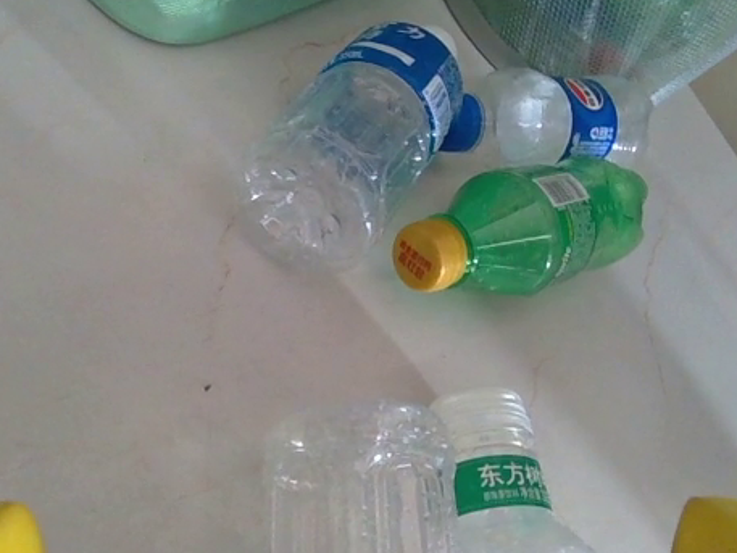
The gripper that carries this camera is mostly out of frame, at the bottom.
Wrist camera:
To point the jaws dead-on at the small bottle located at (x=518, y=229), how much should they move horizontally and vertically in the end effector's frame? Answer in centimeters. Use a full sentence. Aligning the claw with the small bottle located at (x=518, y=229) in the end effector's frame takes 7.1 cm to the right and 2.0 cm down.
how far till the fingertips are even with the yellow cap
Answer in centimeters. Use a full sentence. Counting only the direction the gripper points, the yellow cap is ahead of the jaw tips by 17.1 cm.
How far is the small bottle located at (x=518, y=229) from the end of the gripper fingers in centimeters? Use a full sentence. Distance from the claw tips to the small bottle located at (x=518, y=229) is estimated at 20.4 cm.
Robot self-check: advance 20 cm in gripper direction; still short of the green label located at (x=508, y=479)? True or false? false
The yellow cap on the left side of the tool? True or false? false
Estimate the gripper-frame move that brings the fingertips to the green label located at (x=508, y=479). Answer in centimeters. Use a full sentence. The TCP reaches the green label located at (x=508, y=479) after a tool-frame translation of 5.5 cm to the right, 8.2 cm down and 10.4 cm forward.
